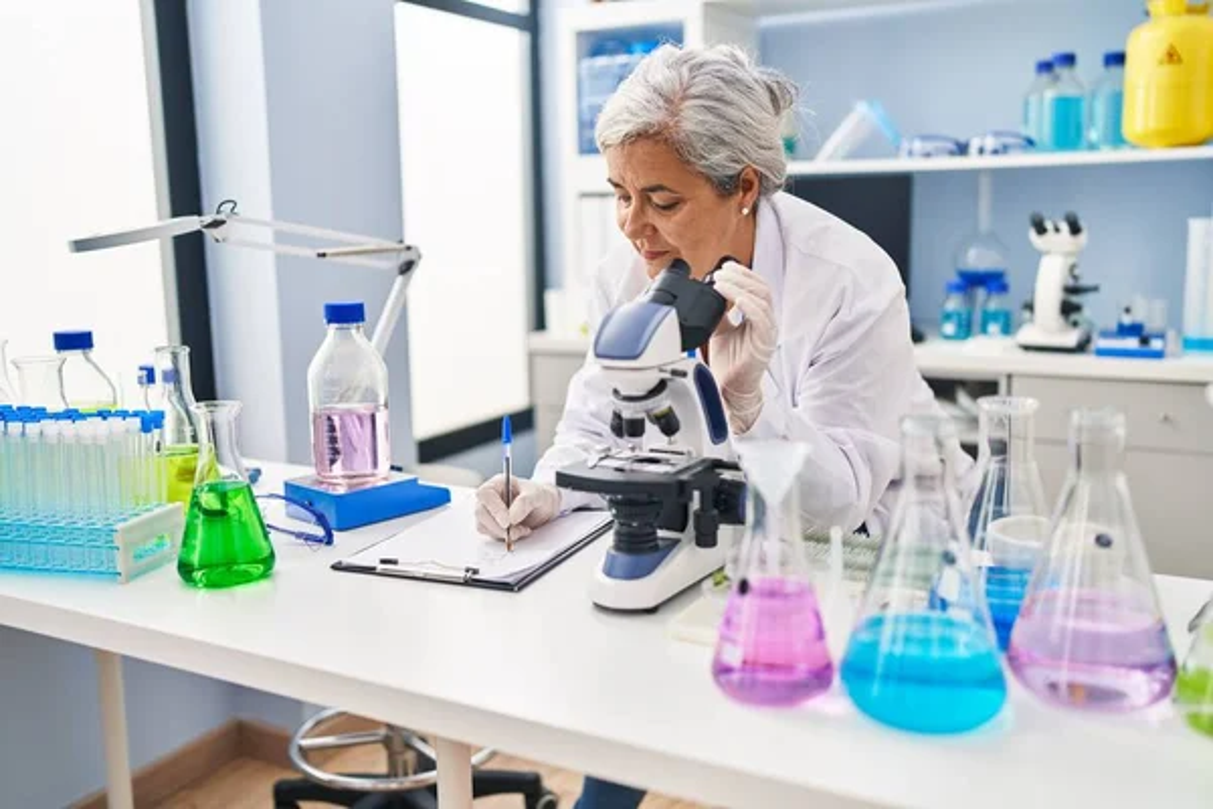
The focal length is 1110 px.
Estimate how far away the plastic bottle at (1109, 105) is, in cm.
275.2
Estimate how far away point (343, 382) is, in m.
1.54
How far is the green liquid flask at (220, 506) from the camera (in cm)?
123.9
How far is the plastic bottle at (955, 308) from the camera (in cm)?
288.9
